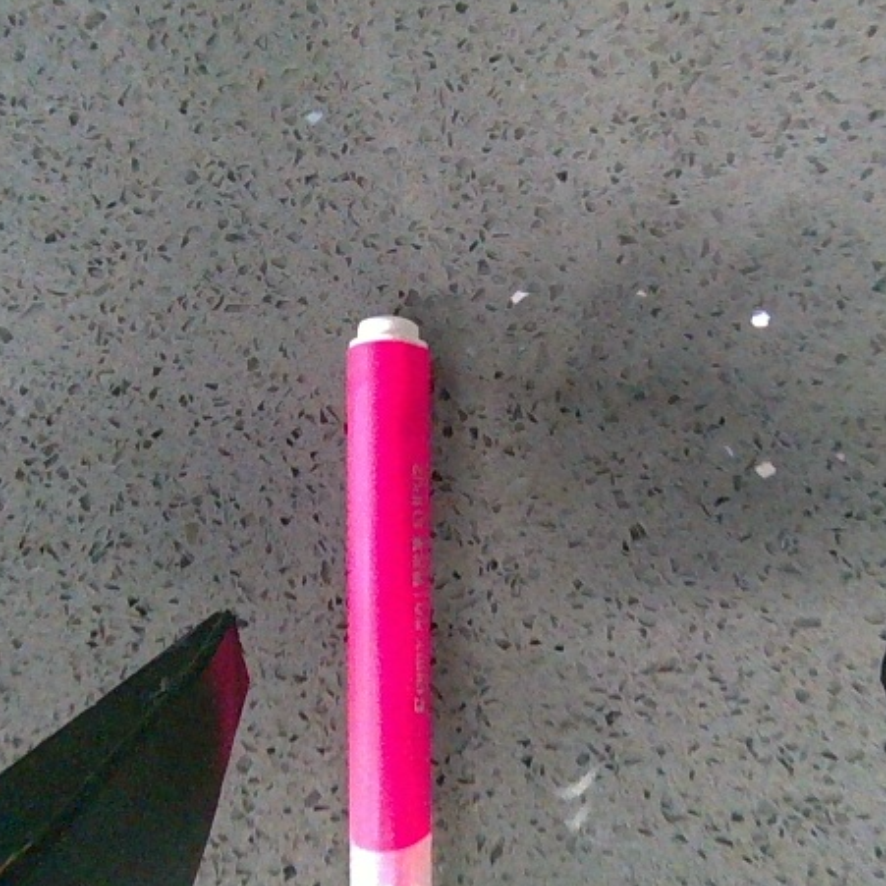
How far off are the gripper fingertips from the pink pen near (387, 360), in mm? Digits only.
63

